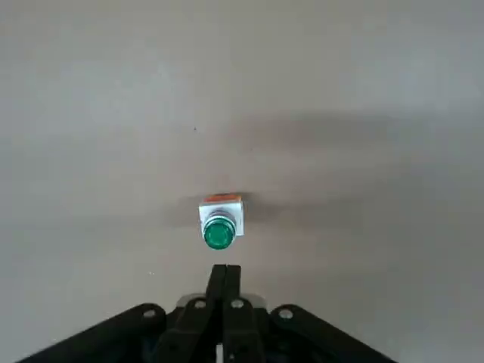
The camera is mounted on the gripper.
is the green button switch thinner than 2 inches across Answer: yes
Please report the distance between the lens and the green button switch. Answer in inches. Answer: 8.7
